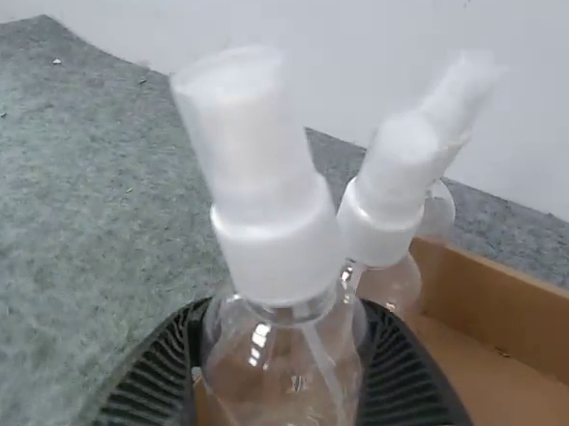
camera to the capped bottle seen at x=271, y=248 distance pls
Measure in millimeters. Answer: 79
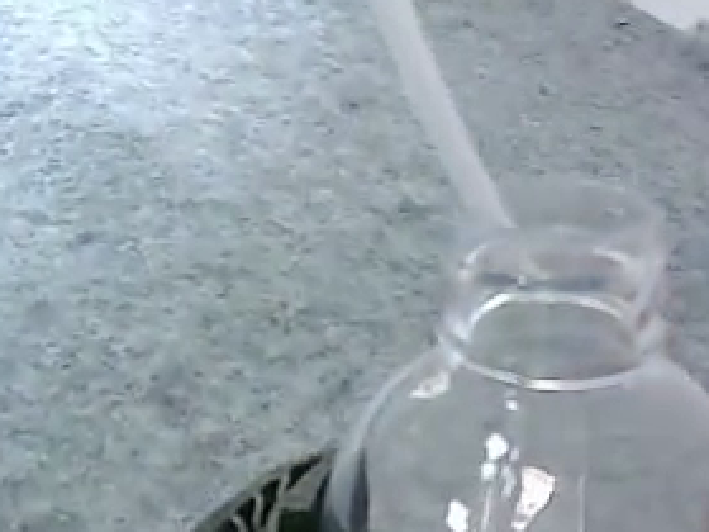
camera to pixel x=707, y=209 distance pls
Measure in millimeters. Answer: 449
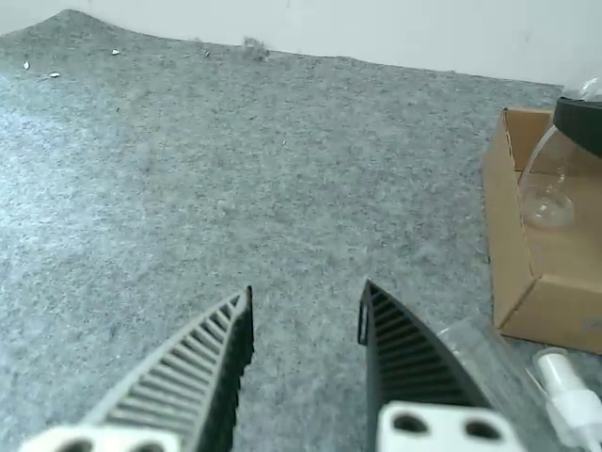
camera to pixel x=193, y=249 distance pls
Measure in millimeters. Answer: 253
